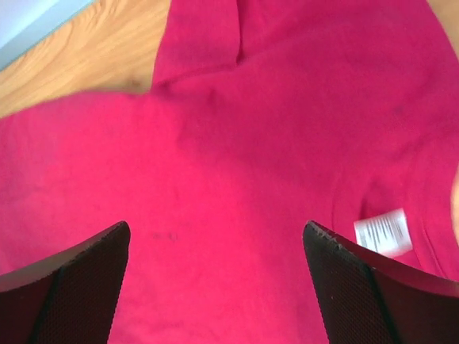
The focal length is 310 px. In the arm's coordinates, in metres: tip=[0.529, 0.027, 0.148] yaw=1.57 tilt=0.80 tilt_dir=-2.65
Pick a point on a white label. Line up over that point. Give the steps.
White label: pixel (381, 231)
Spot straight below the gripper: (284, 188)
Gap right in the picture ~ 0.076 m
Gap up in the picture ~ -0.027 m
Picture right, in the arm's axes = (cos(yaw), sin(yaw)) = (cos(1.57), sin(1.57)) = (0.001, 1.000)
Picture up, in the arm's axes = (-sin(yaw), cos(yaw)) = (-1.000, 0.001)
Move = gap right * picture right + gap up * picture up = 0.076 * (0.001, 1.000) + (-0.027) * (-1.000, 0.001) = (0.027, 0.076) m
Target = tip + move = (0.529, 0.027) + (0.027, 0.076) = (0.556, 0.103) m
Length of the move = sqrt(0.027**2 + 0.076**2) = 0.081 m
Lined up to begin with (within 0.02 m)? 0.081 >= 0.02, so no
